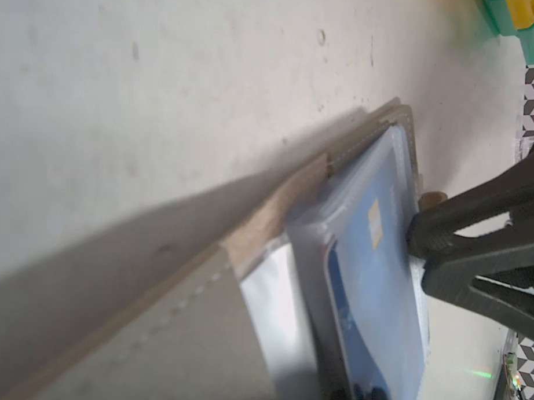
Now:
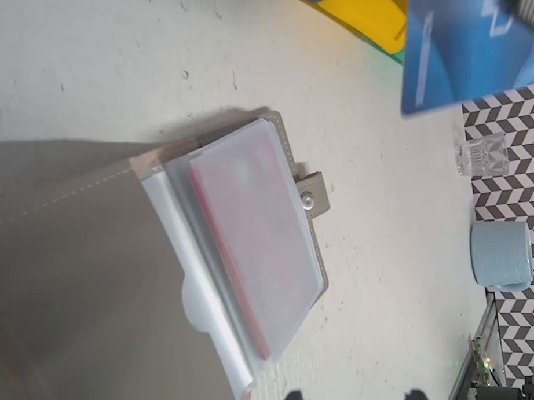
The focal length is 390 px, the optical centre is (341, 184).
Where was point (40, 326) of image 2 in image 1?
out of view
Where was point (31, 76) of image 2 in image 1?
[66, 19]
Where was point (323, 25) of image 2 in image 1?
out of view
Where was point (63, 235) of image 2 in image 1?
out of view
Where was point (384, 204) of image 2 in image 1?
hidden
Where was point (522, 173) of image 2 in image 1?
out of view
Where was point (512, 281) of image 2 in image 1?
out of view
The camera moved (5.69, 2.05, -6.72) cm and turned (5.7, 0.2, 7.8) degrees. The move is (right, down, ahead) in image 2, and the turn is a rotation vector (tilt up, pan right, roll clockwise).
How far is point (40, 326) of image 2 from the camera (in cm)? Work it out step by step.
Same point in image 1: out of view, so can't triangulate
Estimated depth ~ 10.7 cm
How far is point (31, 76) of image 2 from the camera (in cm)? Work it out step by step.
Same point in image 1: (66, 19)
Lens distortion: small, but non-square pixels can throw off triangulation
Estimated depth ~ 11.2 cm
